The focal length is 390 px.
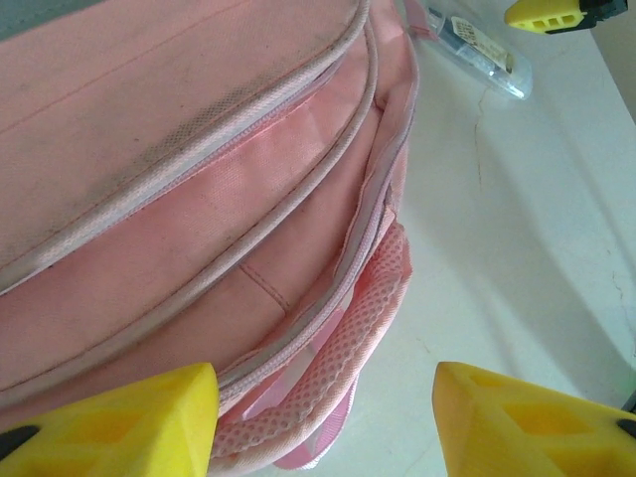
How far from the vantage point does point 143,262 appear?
0.123 m

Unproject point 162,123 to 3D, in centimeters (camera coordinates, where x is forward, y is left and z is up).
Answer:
(11.6, 4.7, 3.4)

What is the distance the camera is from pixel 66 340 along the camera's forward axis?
112 mm

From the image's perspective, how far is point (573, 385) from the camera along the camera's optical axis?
307 mm

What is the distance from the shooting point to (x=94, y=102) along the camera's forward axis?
11.2 centimetres

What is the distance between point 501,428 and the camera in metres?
0.062

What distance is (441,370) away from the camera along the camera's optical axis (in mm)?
88

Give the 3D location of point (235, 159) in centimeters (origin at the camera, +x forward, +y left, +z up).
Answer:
(14.0, 3.0, 2.8)

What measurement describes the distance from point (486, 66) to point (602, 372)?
28.2 centimetres

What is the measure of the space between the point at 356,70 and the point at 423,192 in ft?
0.410

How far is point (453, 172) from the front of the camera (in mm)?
302

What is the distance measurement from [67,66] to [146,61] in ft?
0.071

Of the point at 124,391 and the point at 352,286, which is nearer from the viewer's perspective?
the point at 124,391

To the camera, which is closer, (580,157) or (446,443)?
(446,443)

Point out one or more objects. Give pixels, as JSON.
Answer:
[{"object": "mesh pocket", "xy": [343, 363]}]

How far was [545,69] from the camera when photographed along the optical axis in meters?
0.404

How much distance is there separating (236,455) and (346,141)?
0.416 feet

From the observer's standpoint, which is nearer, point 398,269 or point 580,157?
point 398,269
